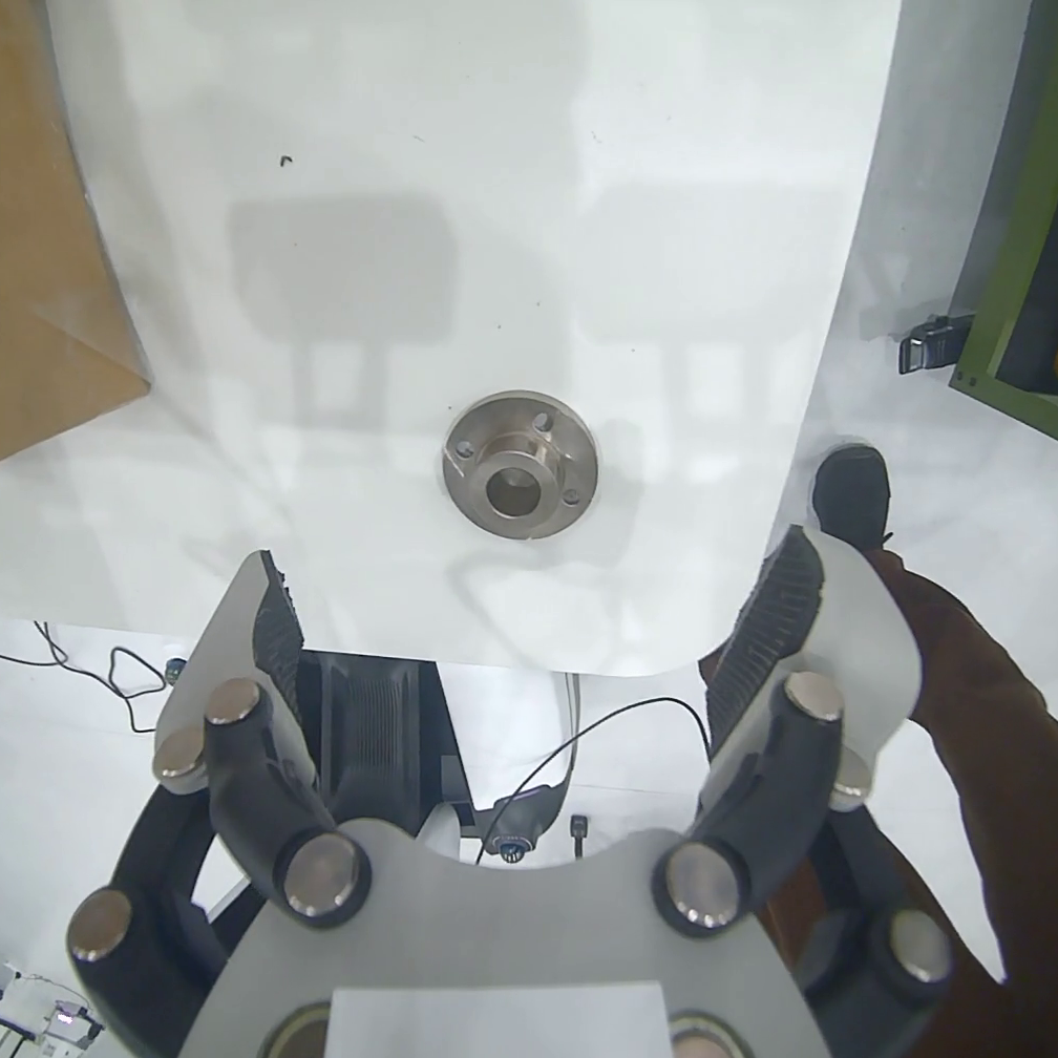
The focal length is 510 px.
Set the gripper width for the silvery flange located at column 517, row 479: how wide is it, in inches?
2.2
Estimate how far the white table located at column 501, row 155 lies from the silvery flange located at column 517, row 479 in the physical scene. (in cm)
9.5
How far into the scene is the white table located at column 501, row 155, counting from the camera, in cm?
13.7
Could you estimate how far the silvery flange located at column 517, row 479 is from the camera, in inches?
6.8
